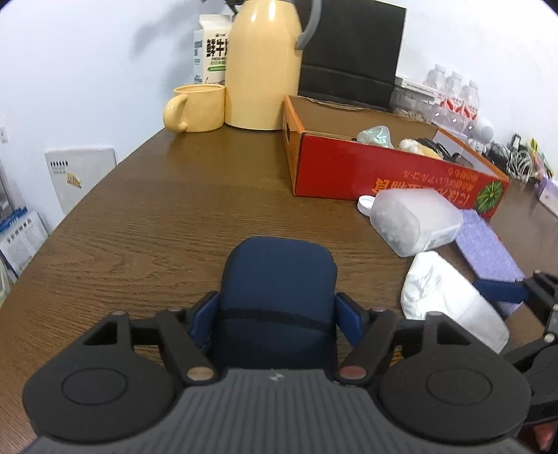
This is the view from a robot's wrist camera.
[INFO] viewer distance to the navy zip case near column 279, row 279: 5.1 inches
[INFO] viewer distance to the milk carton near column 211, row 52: 16.5 inches
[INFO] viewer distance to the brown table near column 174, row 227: 8.8 inches
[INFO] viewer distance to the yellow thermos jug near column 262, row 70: 14.8 inches
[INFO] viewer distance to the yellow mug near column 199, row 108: 15.6 inches
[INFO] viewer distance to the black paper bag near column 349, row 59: 18.5 inches
